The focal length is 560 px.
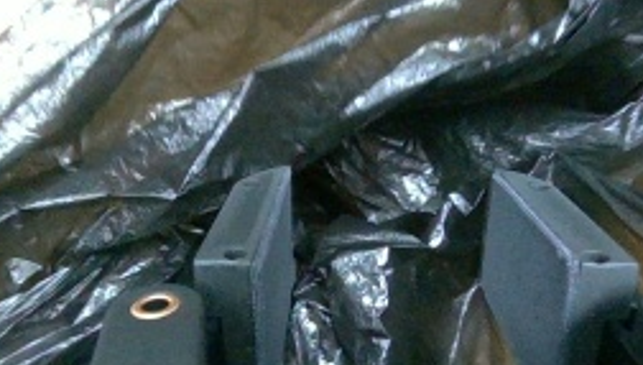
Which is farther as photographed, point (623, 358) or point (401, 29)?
point (401, 29)

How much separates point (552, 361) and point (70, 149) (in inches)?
3.35

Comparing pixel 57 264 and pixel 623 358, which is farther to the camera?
pixel 57 264

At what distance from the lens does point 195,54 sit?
4.01 inches

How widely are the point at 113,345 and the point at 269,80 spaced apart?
0.180 feet

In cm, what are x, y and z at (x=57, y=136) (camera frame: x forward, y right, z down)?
(9.6, -4.5, -0.8)

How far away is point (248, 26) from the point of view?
4.01 inches

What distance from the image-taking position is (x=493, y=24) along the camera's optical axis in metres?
0.104

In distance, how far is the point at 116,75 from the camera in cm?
9.9

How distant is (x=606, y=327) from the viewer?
72mm

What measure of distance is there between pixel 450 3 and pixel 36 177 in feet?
0.262

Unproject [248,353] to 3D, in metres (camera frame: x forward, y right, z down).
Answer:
(0.075, -0.010, 0.023)

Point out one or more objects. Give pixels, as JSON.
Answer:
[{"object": "bag", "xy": [437, 82]}]

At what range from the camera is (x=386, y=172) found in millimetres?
128

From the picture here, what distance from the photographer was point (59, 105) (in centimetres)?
9.6

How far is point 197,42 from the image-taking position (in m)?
0.101
